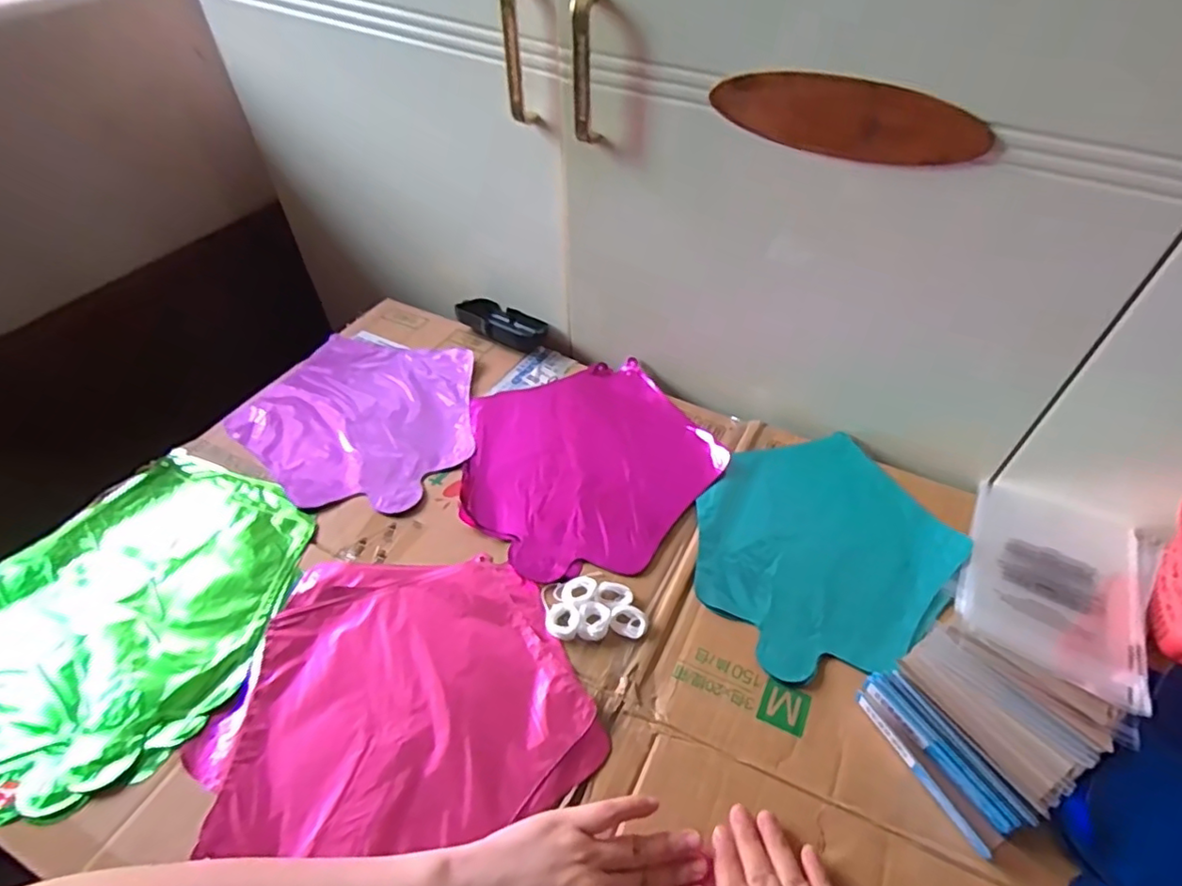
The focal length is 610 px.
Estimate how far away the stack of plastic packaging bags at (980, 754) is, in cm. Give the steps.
Edge pixels: (927, 632), (1061, 802)
Real span ≈ 15.2 cm
Span in the image = √((1061 - 927)² + (802 - 632)²) = 216 px
Distance = focal length · real span / span in the image = 610 · 15.2 / 216 = 42.9 cm
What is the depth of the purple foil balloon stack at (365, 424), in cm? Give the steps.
Edge pixels: (223, 424), (471, 424)
Real span ≈ 24.8 cm
Span in the image = 471 - 223 = 248 px
Distance = focal length · real span / span in the image = 610 · 24.8 / 248 = 61.0 cm
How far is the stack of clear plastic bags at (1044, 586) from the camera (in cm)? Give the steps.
Edge pixels: (958, 580), (1147, 634)
Real span ≈ 16.1 cm
Span in the image = √((1147 - 958)² + (634 - 580)²) = 197 px
Distance = focal length · real span / span in the image = 610 · 16.1 / 197 = 49.9 cm
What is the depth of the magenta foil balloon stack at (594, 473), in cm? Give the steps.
Edge pixels: (464, 467), (726, 467)
Real span ≈ 24.8 cm
Span in the image = 726 - 464 = 262 px
Distance = focal length · real span / span in the image = 610 · 24.8 / 262 = 57.7 cm
